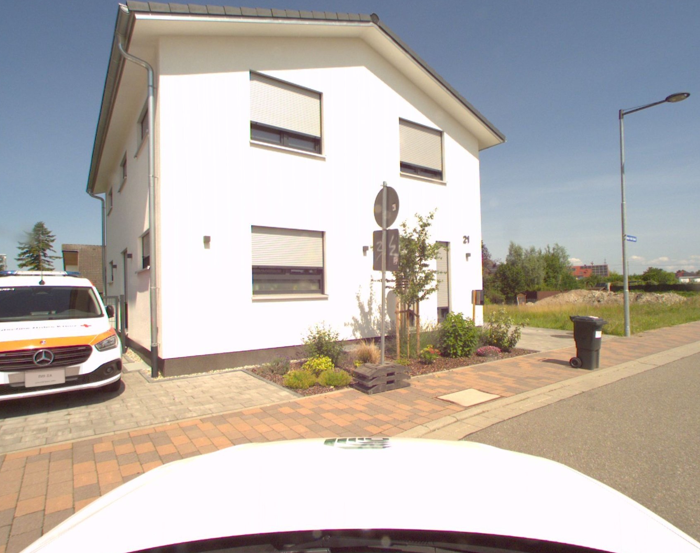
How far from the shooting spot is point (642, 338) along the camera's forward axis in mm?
10825

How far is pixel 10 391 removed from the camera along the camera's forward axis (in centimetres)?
463

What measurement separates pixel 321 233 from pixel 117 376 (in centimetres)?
480

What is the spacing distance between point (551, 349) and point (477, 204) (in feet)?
15.4

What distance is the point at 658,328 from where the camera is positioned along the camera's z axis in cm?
1305

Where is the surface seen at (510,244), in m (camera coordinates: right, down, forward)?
(29.19, -5.65, 73.11)

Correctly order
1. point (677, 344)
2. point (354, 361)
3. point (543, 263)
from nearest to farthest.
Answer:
point (354, 361) → point (677, 344) → point (543, 263)

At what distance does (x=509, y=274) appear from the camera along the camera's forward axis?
57.1m

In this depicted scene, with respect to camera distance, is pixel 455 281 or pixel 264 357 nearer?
pixel 264 357

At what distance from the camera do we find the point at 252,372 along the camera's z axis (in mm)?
6976

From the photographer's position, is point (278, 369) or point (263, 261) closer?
point (278, 369)

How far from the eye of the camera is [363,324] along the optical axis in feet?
30.4

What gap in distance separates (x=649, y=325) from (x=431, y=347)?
10.1 metres

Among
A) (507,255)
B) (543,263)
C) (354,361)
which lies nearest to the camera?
(354,361)

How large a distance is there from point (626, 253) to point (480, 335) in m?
5.58

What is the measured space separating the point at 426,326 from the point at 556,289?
64.2 metres

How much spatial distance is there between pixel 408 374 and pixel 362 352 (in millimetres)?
1796

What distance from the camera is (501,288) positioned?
186 feet

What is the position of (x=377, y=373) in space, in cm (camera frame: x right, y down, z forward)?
(39, 138, 570)

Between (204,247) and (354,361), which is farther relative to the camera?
(204,247)

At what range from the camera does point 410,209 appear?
10.3 meters

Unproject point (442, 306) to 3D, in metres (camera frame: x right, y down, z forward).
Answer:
(2.53, 0.81, 10.95)

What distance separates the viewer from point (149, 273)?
7.82 meters
